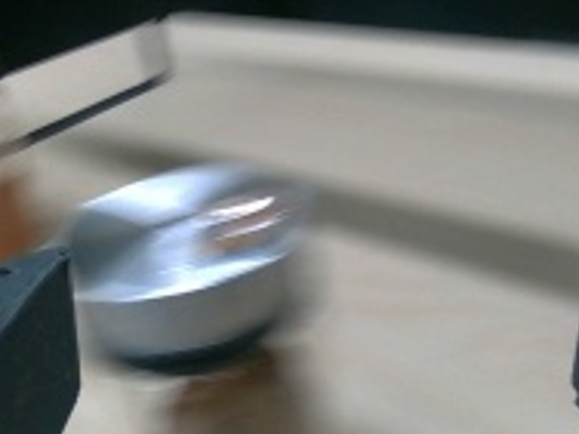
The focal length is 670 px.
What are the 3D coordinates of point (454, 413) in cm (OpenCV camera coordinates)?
(4.6, 5.5, 18.5)

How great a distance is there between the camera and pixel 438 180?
1.011ft

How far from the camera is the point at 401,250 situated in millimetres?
261

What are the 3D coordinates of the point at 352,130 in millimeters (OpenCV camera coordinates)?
(34, -47, 368)

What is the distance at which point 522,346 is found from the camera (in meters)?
0.21

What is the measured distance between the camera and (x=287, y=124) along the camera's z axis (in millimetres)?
387

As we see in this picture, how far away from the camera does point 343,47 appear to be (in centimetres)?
51.3

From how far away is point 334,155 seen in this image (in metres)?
0.34

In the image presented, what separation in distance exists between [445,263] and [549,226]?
0.05 m

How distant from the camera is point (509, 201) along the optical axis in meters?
0.28

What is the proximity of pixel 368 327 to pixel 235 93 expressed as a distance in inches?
10.12

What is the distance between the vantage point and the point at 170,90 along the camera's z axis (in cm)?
46.0

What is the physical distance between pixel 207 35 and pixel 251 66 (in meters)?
0.11

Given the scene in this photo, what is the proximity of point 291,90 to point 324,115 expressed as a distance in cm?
5.2

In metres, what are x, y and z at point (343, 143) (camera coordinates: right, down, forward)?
(0.028, -0.039, 0.356)

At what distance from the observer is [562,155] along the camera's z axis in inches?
12.54
